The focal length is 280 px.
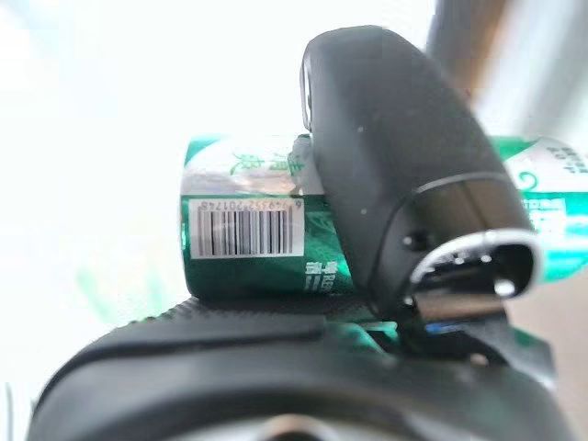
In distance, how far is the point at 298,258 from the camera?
0.239 ft

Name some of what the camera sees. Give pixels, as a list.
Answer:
- green can (248, 244)
